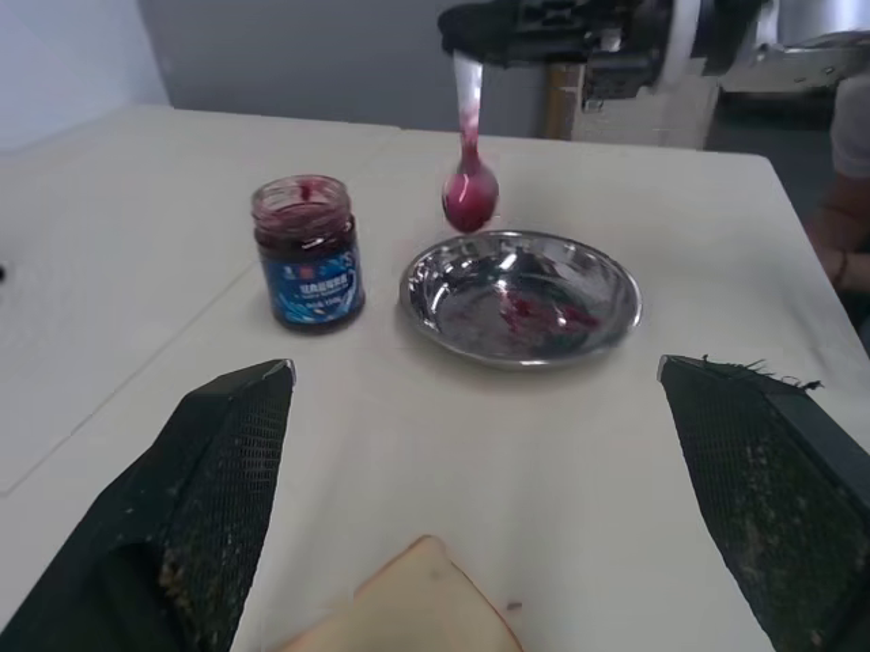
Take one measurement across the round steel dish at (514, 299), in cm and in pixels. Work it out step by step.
Actual size ≈ 13.8 cm
Opposite edges: (400, 299), (640, 299)
Size in the image = 640 - 400 = 240 px
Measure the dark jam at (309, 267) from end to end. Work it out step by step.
Actual size ≈ 8.9 cm
Opposite edges: (299, 177), (316, 330)
Size in the image = √((316 - 299)² + (330 - 177)²) = 154 px
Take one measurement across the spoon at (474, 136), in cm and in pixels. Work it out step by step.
Actual size ≈ 8.4 cm
Opposite edges: (466, 232), (481, 65)
Size in the image = √((481 - 466)² + (232 - 65)²) = 168 px
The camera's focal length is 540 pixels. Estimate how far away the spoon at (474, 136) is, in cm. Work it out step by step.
Distance from the camera = focal length · actual size / size in the image = 540 · 8.4 / 168 = 27.0 cm
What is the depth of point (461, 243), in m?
0.359
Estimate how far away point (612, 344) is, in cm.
27.9
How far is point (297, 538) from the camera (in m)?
0.215
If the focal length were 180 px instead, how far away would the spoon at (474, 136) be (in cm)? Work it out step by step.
Distance from the camera = focal length · actual size / size in the image = 180 · 8.4 / 168 = 9.0 cm
